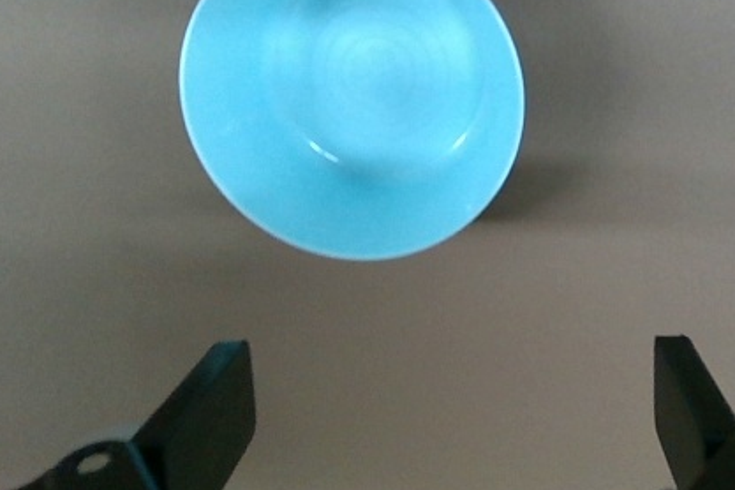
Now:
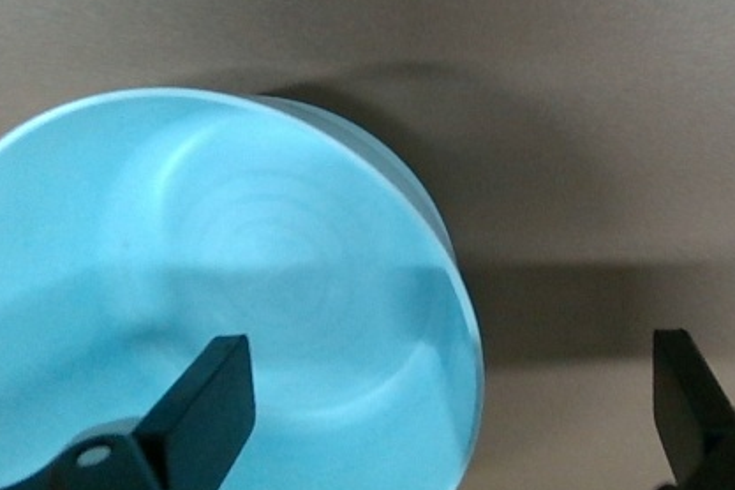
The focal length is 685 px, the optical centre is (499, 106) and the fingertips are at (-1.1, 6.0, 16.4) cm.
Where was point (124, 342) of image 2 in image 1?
[276, 116]
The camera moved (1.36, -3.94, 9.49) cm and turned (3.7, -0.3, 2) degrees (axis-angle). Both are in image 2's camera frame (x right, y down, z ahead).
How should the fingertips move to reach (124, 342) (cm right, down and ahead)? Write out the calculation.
In image 1: (276, 116)
Lens distortion: small
Without the rotation = (276, 116) rotated by (-3.7, 0.3, -2) degrees = (280, 168)
Disparity in y = 168 - 342 = -174 px
Pixels from centre = 168 - 106 = 62 px
Depth = (focal length * move down - pixels from centre * move ahead) / disparity = (685 * (-3.94) - 62 * 9.49) / (-174) = (-2698.9 - 588.38) / (-174) = -3287.28 / (-174) = 18.9 cm
Right of the camera: about -10.5 cm
Down from the camera: about 6.6 cm
Offset = (right, down, depth) - fingertips = (-10.5, 6.6, 18.9) - (-1.1, 6.0, 16.4) = (-9.4, 0.6, 2.5) cm
Between the fingers? no
